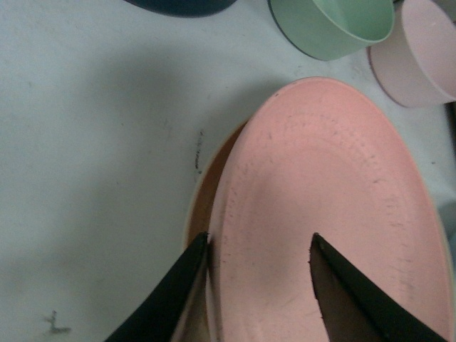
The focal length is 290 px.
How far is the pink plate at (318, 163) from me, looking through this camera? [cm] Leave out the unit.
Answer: 19.1
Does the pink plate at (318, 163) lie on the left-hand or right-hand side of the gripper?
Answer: right
